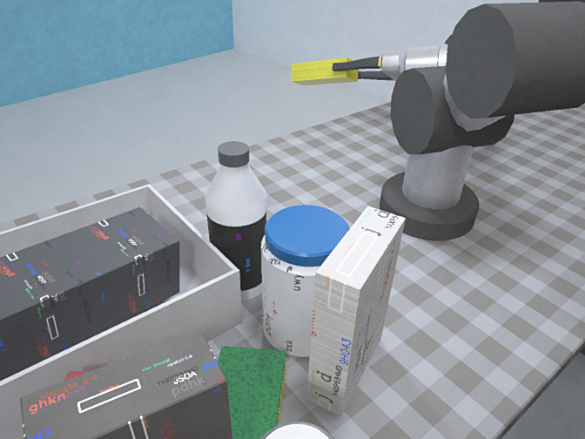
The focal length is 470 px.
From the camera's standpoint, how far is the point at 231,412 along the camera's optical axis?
392mm

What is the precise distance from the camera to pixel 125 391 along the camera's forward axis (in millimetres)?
240

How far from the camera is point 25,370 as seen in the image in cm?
36.9

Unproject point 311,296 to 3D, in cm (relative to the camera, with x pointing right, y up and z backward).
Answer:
(1.7, -6.9, -41.9)

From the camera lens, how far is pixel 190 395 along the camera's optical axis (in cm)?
23.9

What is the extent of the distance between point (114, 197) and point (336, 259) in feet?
1.070

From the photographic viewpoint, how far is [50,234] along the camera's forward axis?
1.763ft

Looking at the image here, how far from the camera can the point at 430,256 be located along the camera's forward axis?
607 mm

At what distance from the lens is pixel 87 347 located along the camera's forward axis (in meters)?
0.392

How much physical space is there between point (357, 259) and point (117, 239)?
241mm

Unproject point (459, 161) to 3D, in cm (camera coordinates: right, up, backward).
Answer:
(21.3, 7.4, -59.3)

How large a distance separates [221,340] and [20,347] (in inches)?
6.99

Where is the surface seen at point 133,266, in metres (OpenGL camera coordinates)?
(-0.147, -0.043, -0.444)

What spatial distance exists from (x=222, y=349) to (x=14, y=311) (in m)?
0.173

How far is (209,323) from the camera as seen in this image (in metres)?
0.476

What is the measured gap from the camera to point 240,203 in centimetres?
46.4

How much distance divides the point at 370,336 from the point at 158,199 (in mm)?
301

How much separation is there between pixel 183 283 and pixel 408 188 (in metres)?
0.323
